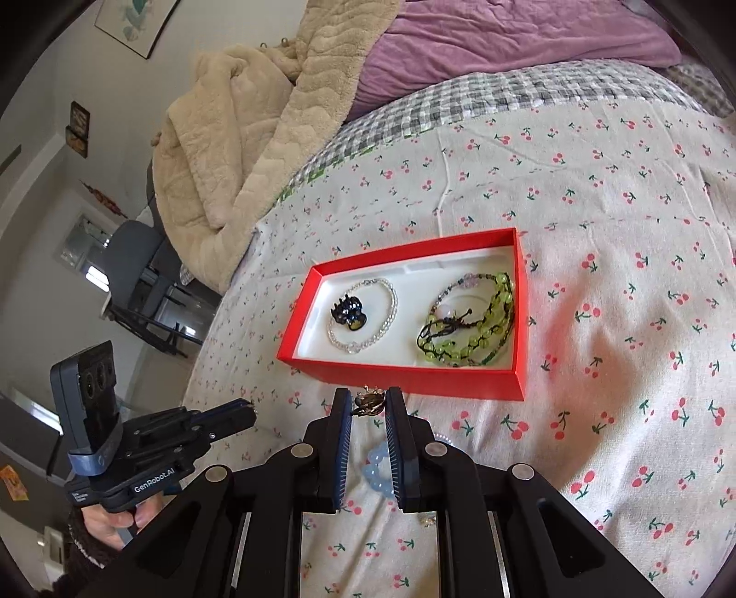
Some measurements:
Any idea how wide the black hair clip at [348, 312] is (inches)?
~0.9 in.

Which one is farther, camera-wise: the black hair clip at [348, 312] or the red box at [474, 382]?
The black hair clip.

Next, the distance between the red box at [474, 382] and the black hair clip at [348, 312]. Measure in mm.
~105 mm.

